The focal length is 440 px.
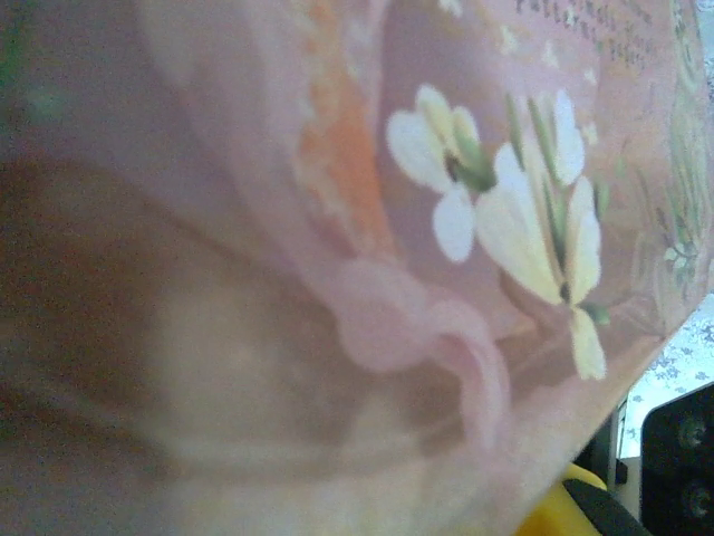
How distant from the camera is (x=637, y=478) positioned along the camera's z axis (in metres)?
0.156

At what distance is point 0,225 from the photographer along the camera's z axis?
0.038m

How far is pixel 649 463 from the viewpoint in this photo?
123mm

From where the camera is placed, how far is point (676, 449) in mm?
118

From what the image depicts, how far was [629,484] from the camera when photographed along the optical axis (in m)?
0.157

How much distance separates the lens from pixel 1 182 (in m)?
0.038
